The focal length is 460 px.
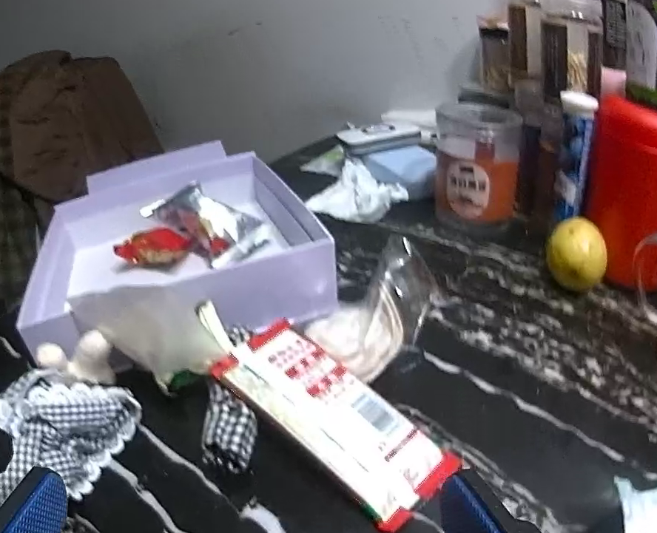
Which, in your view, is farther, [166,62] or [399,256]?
[166,62]

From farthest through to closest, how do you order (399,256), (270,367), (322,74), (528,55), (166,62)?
(166,62) → (322,74) → (528,55) → (399,256) → (270,367)

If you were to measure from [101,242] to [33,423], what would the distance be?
296 millimetres

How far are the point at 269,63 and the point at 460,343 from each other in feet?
2.081

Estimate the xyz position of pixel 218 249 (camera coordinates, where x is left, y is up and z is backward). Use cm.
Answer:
(9.1, 1.5, -37.5)

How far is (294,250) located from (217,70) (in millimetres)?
674

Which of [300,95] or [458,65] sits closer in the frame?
[458,65]

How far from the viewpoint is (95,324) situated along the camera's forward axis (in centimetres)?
24.8

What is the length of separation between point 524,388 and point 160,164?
23.49 inches

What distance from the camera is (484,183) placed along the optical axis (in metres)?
0.393

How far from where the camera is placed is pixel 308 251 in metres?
0.298

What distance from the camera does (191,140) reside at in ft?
3.169

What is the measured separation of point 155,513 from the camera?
7.65 inches

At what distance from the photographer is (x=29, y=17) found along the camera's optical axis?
1.095 meters

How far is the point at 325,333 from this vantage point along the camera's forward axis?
11.15 inches

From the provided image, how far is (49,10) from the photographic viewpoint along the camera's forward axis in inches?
40.12

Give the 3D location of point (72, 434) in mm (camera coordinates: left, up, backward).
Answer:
(134, -86, -200)

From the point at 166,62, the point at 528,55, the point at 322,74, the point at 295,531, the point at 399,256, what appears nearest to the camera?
the point at 295,531

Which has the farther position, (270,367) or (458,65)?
(458,65)

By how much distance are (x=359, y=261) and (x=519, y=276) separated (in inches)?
5.43

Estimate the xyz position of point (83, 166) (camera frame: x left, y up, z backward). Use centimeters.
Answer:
(48.1, 21.8, -80.9)

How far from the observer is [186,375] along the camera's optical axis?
253 mm

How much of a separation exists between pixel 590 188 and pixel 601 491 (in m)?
0.252
